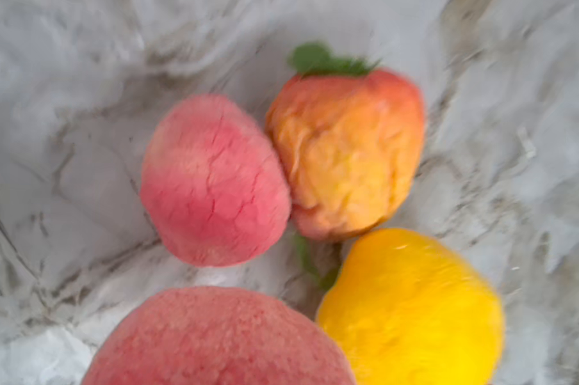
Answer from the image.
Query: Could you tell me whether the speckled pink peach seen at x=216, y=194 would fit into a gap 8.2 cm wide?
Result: yes
